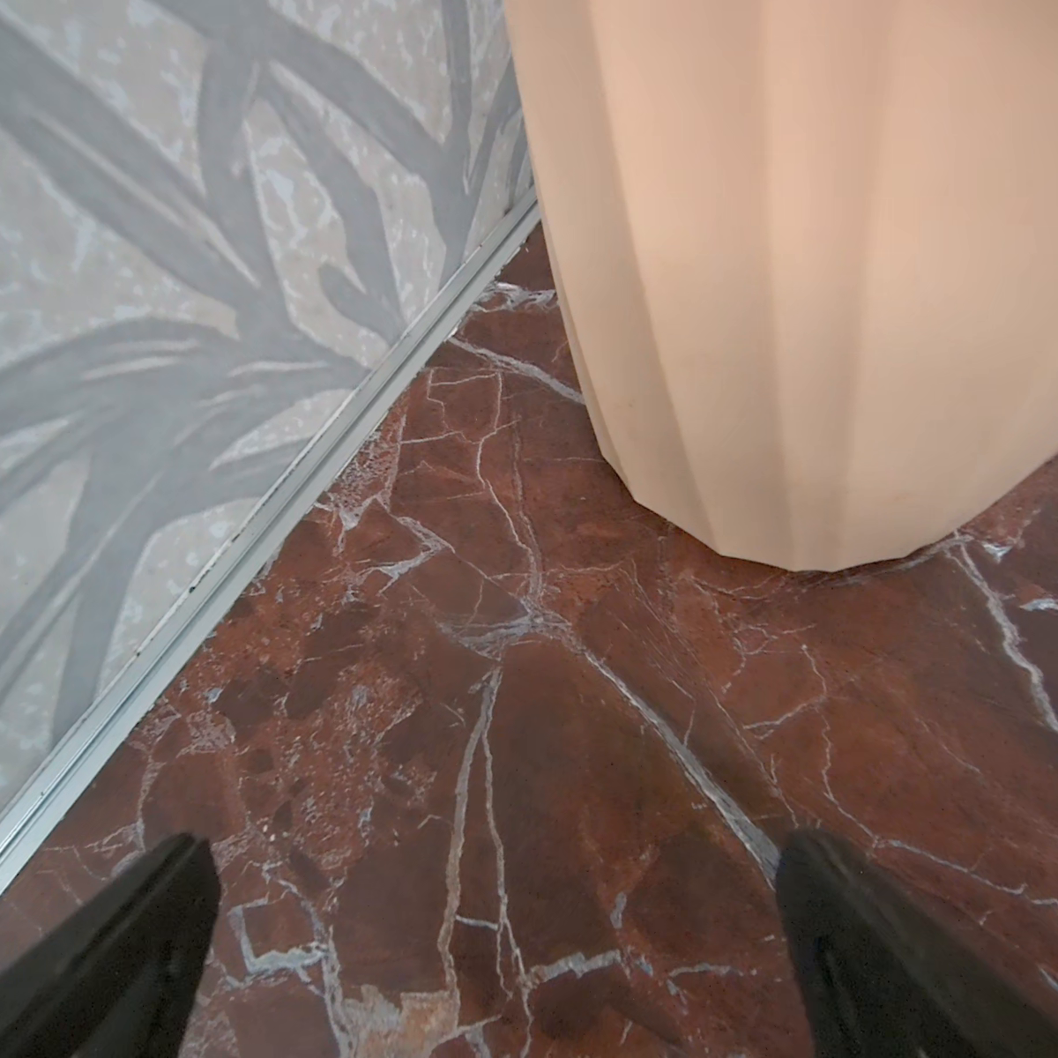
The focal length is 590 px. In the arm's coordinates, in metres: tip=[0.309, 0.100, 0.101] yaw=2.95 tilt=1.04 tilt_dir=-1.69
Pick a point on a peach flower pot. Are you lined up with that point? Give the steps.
Peach flower pot: pixel (840, 275)
Where the gripper would land, going straight down: (535, 891)
Offset right in the picture ≈ 0.064 m
Offset up in the picture ≈ 0.077 m
Picture right, in the arm's axes = (cos(yaw), sin(yaw)) = (cos(2.95), sin(2.95)) = (-0.982, 0.190)
Picture up, in the arm's axes = (-sin(yaw), cos(yaw)) = (-0.190, -0.982)
Move = offset right × picture right + offset up × picture up = 0.064 × (-0.982, 0.190) + 0.077 × (-0.190, -0.982) = (-0.077, -0.063) m
New position = tip + move = (0.309, 0.100) + (-0.077, -0.063) = (0.232, 0.037) m
Length of the move = √((-0.077)² + (-0.063)²) = 0.099 m
Lined up (within 0.02 m)? 0.099 ≥ 0.02, so no
